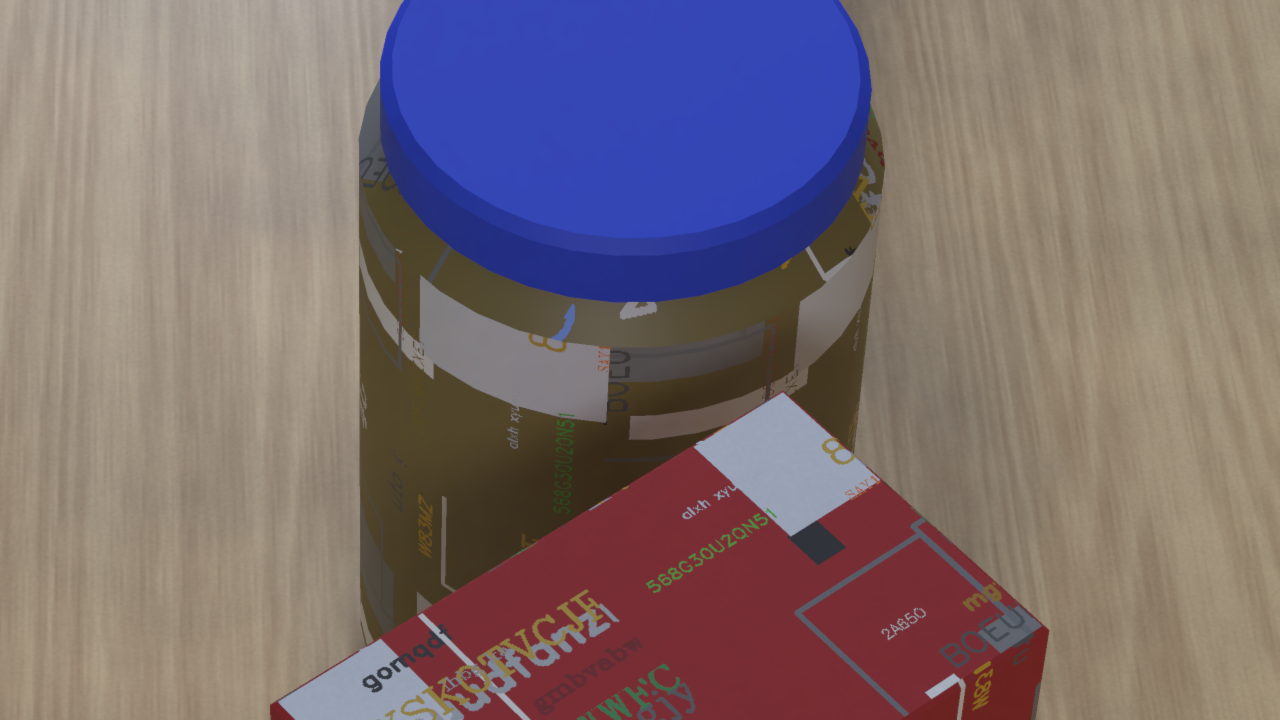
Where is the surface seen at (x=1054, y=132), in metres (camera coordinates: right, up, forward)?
(0.084, 0.046, 1.033)

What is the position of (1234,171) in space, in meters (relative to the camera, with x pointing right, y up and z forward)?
(0.120, 0.038, 1.027)

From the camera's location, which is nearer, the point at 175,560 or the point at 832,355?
the point at 832,355

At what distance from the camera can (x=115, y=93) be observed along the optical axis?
1029mm

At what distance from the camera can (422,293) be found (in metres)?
0.830

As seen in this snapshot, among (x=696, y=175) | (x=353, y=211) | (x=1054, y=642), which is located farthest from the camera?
(x=353, y=211)

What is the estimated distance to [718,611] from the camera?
2.390 ft

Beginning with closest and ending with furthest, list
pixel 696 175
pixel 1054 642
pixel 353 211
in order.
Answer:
pixel 696 175 < pixel 1054 642 < pixel 353 211

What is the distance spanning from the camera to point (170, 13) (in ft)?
3.430

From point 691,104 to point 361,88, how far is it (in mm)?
216

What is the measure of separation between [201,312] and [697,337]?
0.639ft

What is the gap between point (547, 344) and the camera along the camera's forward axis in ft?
2.693

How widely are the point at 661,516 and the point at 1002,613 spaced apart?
0.052 m

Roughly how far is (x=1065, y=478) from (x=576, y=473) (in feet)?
0.517

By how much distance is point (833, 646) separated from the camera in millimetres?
725

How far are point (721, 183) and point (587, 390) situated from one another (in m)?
0.041

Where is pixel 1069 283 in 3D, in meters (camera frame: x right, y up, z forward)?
(0.085, 0.015, 1.005)

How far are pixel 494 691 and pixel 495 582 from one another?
2.0 cm

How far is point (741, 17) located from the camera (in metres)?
0.842

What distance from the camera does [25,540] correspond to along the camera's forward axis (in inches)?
37.41

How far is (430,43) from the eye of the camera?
0.835 meters

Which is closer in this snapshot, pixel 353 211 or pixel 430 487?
pixel 430 487

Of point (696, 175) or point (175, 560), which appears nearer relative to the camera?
point (696, 175)
